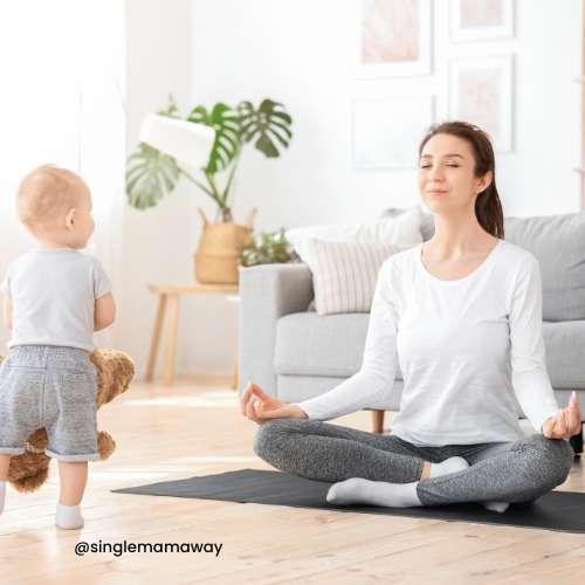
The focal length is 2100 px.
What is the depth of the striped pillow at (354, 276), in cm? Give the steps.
Opposite edges: (305, 248), (403, 248)
Actual size ≈ 32.6 cm
Apparent size = 403 − 305 = 98 px
Depth = focal length × actual size / apparent size = 2100 × 32.6 / 98 = 698.6 cm
